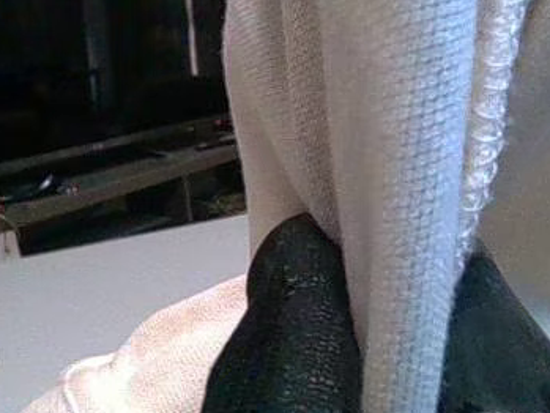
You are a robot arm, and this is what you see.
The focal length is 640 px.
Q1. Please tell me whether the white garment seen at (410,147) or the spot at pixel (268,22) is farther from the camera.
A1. The spot at pixel (268,22) is farther.

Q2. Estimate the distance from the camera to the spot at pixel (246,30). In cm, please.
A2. The spot at pixel (246,30) sits about 8.7 cm away.

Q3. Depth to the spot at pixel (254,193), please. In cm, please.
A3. Around 9.6 cm.

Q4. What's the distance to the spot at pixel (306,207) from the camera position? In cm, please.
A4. 8.3 cm from the camera.

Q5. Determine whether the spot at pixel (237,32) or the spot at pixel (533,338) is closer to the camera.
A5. The spot at pixel (533,338) sits closer.

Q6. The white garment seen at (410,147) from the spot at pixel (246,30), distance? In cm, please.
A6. They're about 4.0 cm apart.

